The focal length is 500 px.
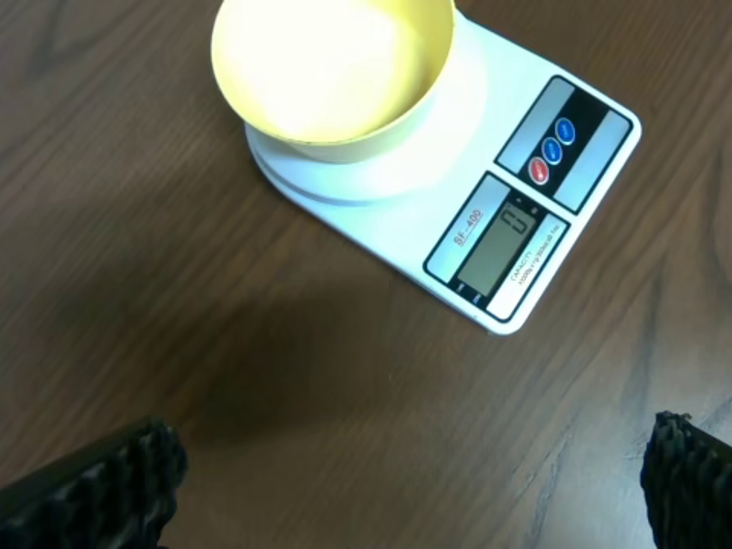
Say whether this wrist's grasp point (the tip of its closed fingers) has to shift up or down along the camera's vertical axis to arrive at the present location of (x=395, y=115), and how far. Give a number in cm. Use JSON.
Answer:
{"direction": "up", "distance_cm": 12.0}

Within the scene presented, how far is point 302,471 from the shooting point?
272 mm

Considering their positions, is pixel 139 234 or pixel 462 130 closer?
pixel 462 130

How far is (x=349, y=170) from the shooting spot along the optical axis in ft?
0.897

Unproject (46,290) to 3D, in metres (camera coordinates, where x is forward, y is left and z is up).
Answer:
(0.329, 0.198, -0.010)

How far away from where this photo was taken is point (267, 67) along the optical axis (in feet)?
0.879

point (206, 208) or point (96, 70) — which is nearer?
point (206, 208)

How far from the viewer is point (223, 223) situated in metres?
0.318

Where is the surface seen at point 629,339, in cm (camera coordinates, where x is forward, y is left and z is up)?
(25.6, -14.3, -3.5)

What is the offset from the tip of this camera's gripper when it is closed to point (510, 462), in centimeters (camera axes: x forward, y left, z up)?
(15.8, -6.7, -6.5)

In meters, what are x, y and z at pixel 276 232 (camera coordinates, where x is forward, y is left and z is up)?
(0.309, 0.053, 0.026)

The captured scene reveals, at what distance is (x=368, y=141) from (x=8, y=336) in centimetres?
26.0

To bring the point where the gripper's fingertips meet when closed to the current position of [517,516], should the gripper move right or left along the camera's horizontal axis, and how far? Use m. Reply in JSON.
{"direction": "right", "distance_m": 0.069}

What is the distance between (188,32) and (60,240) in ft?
0.543

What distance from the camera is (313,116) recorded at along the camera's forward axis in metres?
0.270

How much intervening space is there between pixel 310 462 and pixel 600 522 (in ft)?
0.503

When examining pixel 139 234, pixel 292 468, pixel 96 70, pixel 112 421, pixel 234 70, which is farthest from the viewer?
pixel 96 70

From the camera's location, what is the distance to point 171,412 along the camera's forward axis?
0.294 m

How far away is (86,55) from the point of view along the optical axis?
1.216 feet

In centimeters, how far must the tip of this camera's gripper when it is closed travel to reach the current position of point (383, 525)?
18.9

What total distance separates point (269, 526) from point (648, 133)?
312 millimetres

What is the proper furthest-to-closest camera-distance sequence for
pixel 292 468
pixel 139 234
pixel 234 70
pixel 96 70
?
pixel 96 70 > pixel 139 234 > pixel 292 468 > pixel 234 70

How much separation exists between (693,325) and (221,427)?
0.266 metres

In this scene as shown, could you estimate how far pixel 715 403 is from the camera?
240mm

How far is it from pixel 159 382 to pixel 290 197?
0.132 metres

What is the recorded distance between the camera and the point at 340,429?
0.274m

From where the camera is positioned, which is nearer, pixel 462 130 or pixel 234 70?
pixel 234 70
